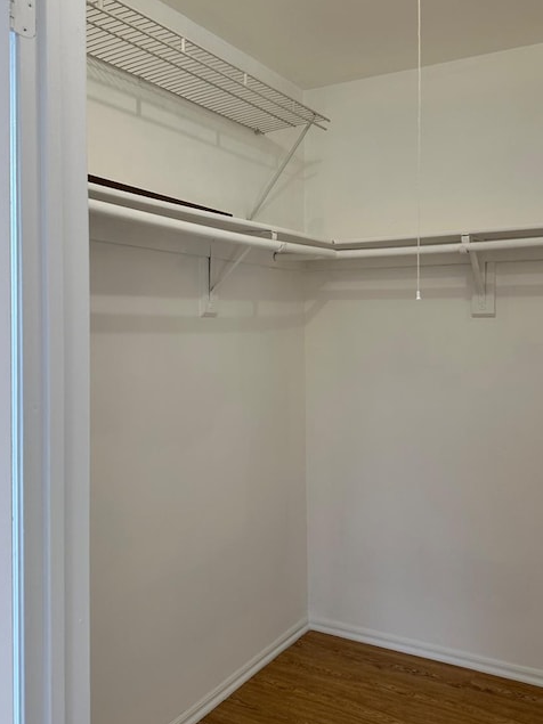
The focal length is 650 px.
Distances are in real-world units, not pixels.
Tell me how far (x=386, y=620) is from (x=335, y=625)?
10.0 inches

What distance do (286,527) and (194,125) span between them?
1.76m

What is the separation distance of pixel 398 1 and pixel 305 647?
8.53 feet

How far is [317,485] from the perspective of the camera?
10.1 feet

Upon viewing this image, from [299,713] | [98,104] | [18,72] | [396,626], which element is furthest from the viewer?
[396,626]

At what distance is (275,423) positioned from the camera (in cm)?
286

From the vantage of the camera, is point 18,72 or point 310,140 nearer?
point 18,72

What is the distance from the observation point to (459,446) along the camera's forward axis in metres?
2.71

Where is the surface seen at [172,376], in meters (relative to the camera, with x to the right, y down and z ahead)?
(-0.34, 0.05, 2.24)

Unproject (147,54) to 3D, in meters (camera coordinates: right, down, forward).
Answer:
(-0.37, -0.93, 1.93)

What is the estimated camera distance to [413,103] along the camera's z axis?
8.90 ft

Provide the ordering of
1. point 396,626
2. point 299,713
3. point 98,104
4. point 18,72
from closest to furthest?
point 18,72 → point 98,104 → point 299,713 → point 396,626

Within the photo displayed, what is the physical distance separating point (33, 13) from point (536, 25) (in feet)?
6.53

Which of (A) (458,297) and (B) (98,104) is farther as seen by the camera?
(A) (458,297)

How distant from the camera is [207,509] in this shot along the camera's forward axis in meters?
2.44

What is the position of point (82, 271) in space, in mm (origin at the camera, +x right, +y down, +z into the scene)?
(-292, -140, 1014)

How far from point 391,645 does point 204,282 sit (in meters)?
1.80

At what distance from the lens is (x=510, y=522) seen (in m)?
2.61

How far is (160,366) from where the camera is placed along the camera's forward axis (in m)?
2.18

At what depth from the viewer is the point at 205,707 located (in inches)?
96.0

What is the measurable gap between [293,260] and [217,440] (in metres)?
0.87

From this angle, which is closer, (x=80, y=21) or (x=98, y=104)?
(x=80, y=21)

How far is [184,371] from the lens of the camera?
7.51 feet
